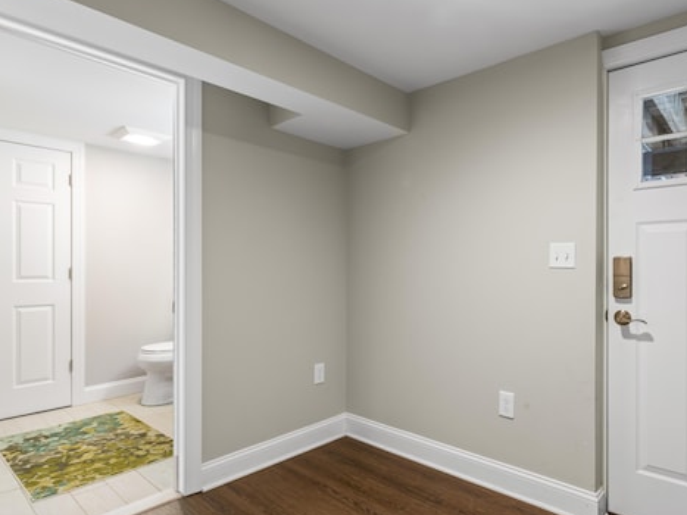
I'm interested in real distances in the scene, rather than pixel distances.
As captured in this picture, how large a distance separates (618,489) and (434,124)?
215 cm

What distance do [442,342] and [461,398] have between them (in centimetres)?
33

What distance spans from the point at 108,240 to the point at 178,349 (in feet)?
7.91

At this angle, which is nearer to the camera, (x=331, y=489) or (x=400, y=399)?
(x=331, y=489)

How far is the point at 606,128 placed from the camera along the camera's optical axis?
6.47 ft

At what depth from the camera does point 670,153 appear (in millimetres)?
1799

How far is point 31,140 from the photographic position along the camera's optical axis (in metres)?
3.85

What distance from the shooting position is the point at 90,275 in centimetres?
416

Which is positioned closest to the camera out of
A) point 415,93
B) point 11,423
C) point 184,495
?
point 184,495

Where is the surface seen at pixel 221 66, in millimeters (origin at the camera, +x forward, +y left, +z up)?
(1934, 508, 808)

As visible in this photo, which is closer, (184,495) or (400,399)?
(184,495)

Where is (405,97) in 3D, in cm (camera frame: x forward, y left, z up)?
(270, -39, 99)

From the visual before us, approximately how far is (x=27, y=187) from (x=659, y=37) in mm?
4462

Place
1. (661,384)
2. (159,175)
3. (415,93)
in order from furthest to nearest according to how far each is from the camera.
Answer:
1. (159,175)
2. (415,93)
3. (661,384)

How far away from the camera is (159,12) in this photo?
171 centimetres

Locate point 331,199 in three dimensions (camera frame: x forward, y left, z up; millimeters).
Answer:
(3060, 69, 402)

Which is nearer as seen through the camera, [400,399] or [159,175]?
[400,399]

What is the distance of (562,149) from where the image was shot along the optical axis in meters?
2.01

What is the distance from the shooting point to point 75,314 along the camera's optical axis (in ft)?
13.2

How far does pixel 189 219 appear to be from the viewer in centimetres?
235

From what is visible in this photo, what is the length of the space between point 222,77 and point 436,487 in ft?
7.54

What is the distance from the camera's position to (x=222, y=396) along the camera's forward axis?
2455 millimetres

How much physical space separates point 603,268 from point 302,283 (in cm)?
177
